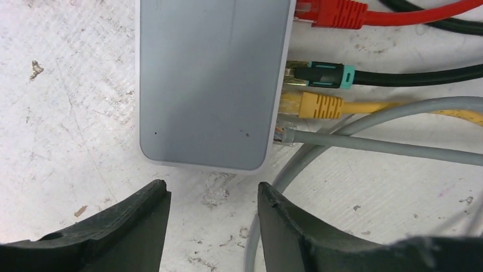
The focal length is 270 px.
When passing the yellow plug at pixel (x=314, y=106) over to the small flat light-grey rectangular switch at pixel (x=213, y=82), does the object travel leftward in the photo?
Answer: yes
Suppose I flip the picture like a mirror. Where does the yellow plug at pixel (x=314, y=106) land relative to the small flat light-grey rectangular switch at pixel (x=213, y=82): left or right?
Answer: left
